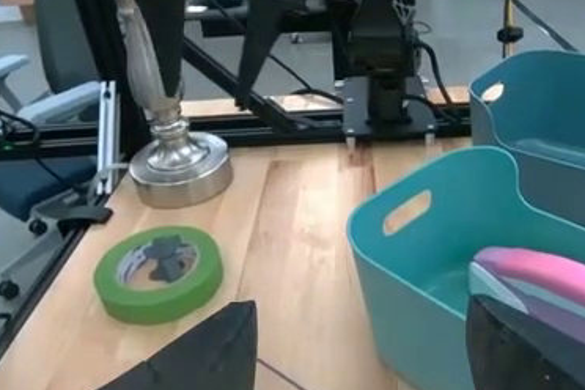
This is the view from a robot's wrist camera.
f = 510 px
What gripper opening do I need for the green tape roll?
11.6 cm

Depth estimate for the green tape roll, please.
44.9 cm

